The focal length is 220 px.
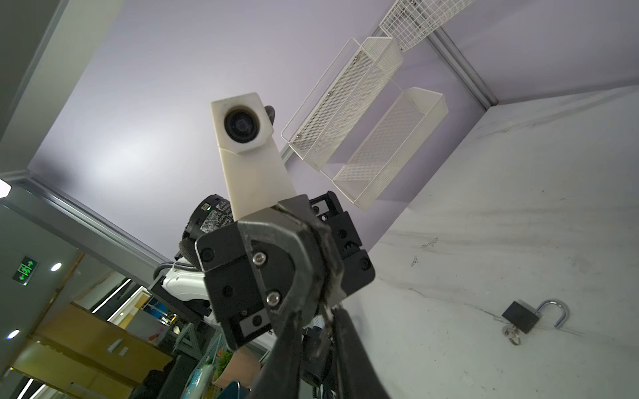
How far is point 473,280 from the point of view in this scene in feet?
1.336

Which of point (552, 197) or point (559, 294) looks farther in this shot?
point (552, 197)

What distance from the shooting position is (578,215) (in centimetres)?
34.0

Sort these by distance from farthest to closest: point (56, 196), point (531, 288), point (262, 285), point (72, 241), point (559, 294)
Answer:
1. point (72, 241)
2. point (56, 196)
3. point (531, 288)
4. point (559, 294)
5. point (262, 285)

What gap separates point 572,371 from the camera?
25.7 centimetres

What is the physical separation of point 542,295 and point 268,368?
0.430 m

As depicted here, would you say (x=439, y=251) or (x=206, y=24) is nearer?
(x=439, y=251)

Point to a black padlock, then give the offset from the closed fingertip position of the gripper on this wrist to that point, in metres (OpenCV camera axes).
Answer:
[522,319], offset (0.290, 0.116, 0.220)

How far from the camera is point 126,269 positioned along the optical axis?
2.523ft

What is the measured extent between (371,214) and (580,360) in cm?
51.6

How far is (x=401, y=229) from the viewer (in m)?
0.654

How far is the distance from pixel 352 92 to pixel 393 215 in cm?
41.6

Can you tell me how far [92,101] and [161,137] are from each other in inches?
7.40

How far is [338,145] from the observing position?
56.4 cm

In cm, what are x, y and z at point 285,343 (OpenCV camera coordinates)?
(-1.0, 4.6, 7.4)

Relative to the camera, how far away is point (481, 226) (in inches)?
18.00

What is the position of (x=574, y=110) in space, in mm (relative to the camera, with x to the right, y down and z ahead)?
(515, -153, 445)

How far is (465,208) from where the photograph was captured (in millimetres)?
516
